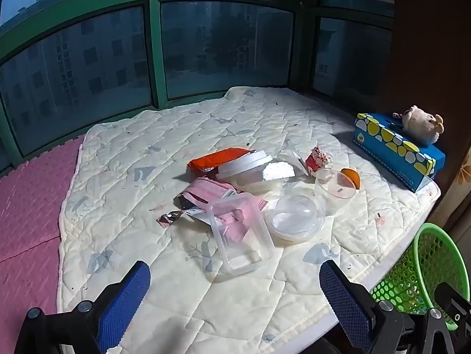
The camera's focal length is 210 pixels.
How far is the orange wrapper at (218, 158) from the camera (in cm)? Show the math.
Actual size ≈ 9.6 cm
Endpoints: (190, 168), (246, 149)
Size in pixels = √((246 - 190)² + (168 - 149)²) = 59 px
Depth = focal length × actual size / size in pixels = 210 × 9.6 / 59 = 34.2 cm
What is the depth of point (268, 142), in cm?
45.7
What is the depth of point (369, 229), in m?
0.27
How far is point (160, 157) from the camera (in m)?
0.41
